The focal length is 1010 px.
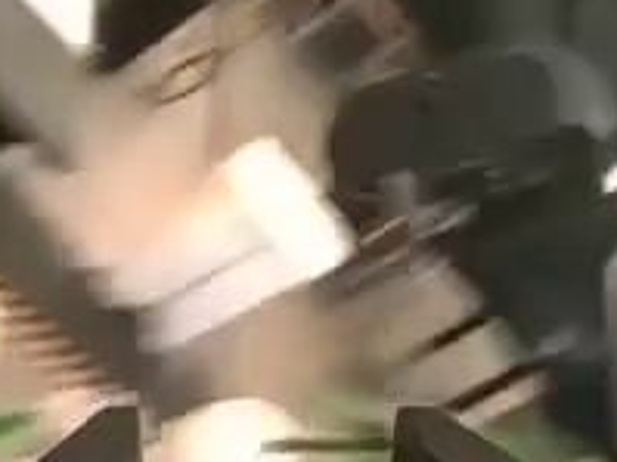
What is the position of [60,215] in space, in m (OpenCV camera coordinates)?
(-0.760, -0.047, 2.990)

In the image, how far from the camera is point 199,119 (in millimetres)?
4417

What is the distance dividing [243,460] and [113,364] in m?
0.568

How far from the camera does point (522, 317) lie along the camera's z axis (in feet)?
0.903

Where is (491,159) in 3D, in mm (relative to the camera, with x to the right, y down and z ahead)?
(38, -15, 224)

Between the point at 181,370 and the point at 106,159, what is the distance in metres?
0.853

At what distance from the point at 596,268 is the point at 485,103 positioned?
72 mm

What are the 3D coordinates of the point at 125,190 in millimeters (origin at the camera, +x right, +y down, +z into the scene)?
(-656, -142, 3520)

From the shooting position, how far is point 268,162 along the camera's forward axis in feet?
9.854

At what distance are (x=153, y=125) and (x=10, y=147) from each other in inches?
128.59

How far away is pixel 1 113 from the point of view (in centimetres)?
84.5

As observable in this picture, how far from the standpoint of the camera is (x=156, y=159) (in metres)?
3.955

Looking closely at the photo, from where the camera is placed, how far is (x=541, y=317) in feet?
0.906

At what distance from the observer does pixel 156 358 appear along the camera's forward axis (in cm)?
301.9

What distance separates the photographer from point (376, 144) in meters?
0.228

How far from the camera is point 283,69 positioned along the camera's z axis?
4.807m
